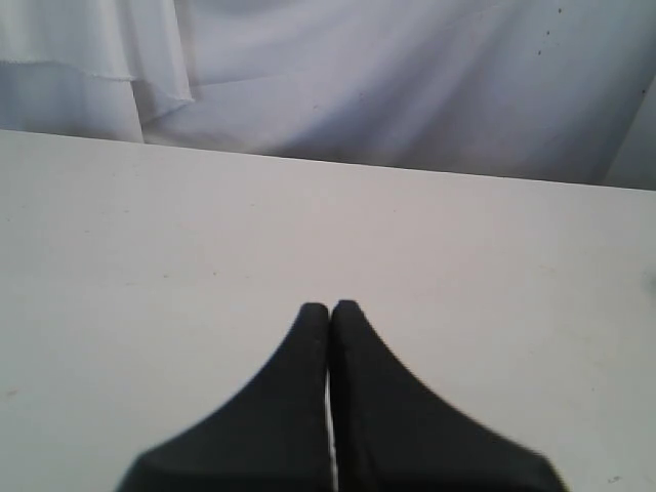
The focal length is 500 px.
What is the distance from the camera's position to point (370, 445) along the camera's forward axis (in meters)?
0.06

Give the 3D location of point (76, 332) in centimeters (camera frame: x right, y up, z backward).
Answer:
(-18.7, -8.2, -38.1)

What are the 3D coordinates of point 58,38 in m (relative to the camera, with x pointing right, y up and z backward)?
(-0.394, 0.272, -0.751)

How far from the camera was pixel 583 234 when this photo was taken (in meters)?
0.56

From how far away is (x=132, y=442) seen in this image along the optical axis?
12.02 inches

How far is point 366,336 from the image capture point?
98 mm

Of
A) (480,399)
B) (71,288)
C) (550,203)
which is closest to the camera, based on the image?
(480,399)

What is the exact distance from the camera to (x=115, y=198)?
56.4 cm

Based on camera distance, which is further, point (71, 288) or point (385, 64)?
point (385, 64)

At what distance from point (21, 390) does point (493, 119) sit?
777 mm

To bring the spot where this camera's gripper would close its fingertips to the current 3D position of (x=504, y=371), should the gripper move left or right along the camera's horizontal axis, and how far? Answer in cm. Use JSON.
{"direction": "right", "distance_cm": 13.0}

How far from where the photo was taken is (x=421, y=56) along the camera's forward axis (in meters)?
0.80

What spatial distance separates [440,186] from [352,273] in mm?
238

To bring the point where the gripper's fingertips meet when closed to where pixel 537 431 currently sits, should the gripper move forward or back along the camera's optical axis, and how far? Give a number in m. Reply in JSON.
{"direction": "forward", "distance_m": 0.213}

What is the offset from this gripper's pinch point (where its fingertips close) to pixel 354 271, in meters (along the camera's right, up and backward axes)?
(0.024, -0.013, -0.353)

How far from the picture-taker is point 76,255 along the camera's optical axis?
0.47 metres

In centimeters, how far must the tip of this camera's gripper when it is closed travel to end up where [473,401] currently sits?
26.7

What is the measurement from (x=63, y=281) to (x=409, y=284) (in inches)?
11.85

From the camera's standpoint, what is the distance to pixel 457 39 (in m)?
0.80

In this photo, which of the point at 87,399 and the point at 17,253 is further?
the point at 17,253

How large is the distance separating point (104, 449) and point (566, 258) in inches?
17.49

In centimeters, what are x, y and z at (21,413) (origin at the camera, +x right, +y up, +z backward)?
(-19.0, -11.9, -31.7)

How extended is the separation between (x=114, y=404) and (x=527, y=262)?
0.39 meters

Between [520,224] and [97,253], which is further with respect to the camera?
[520,224]

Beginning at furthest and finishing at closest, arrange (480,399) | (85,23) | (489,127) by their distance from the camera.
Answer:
1. (489,127)
2. (85,23)
3. (480,399)

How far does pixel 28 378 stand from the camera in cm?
34.1

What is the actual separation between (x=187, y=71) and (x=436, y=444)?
84.9 cm
